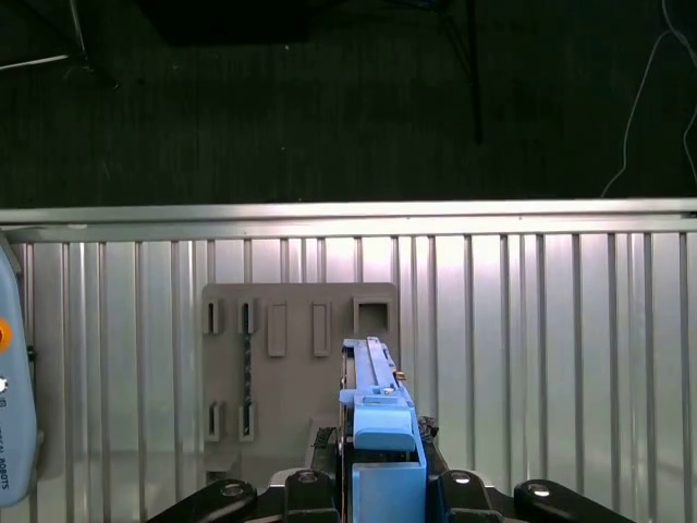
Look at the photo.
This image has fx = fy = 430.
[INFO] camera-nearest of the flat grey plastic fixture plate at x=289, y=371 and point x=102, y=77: the flat grey plastic fixture plate at x=289, y=371
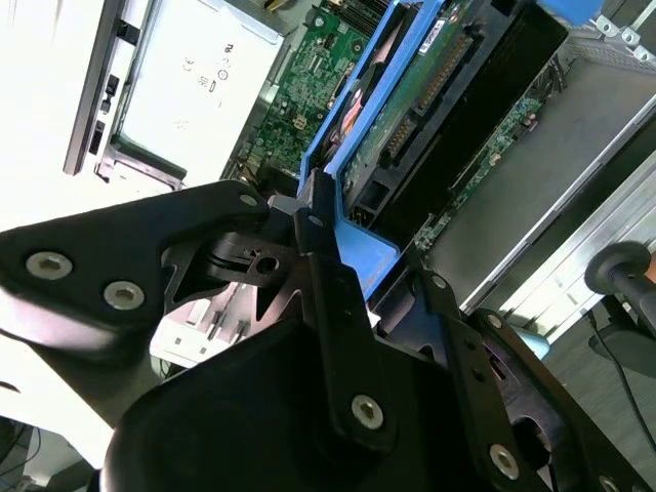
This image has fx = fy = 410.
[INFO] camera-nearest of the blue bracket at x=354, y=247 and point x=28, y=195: the blue bracket at x=354, y=247
